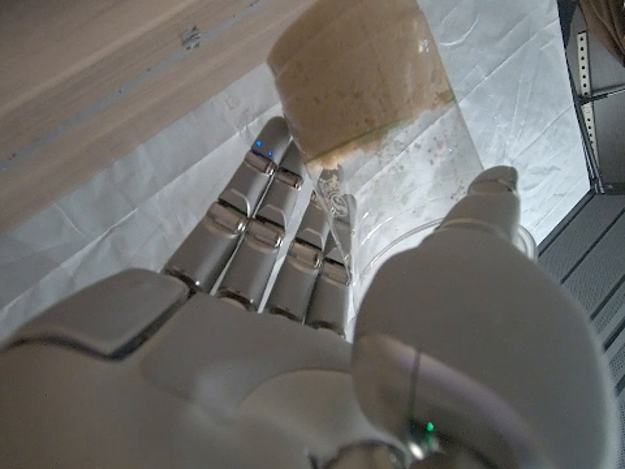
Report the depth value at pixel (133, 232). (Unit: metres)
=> Pixel (133, 232) sits about 0.515 m away.
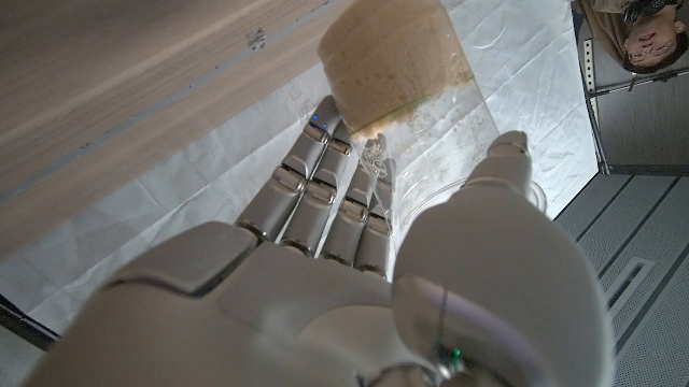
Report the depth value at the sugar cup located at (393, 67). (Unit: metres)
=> The sugar cup located at (393, 67) sits about 0.090 m away.
